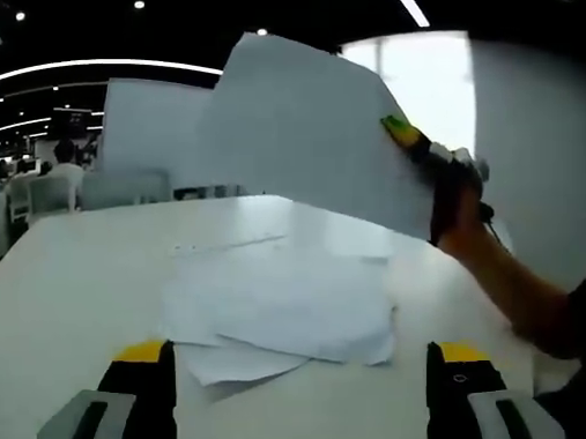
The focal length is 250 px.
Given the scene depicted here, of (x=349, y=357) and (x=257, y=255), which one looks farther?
(x=257, y=255)

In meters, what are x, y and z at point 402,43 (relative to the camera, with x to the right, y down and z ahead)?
(1.212, -1.997, 1.993)

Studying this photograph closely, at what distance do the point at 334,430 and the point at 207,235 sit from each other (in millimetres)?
514

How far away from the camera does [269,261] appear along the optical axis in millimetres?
454

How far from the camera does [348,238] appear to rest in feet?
2.121

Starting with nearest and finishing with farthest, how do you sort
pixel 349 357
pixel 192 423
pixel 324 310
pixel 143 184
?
1. pixel 192 423
2. pixel 349 357
3. pixel 324 310
4. pixel 143 184

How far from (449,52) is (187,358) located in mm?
2869

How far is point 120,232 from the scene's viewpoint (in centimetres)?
52.2

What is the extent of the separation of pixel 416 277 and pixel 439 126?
85.70 inches

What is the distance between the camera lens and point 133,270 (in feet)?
1.130

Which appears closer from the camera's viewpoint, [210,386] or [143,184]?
[210,386]

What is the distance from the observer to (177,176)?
1.245 m

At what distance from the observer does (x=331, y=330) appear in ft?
0.854

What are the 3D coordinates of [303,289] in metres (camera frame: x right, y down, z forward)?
(0.016, 0.105, 0.357)

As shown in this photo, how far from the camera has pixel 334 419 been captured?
143mm

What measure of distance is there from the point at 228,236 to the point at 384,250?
0.385m

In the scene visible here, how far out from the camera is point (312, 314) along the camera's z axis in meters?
0.291
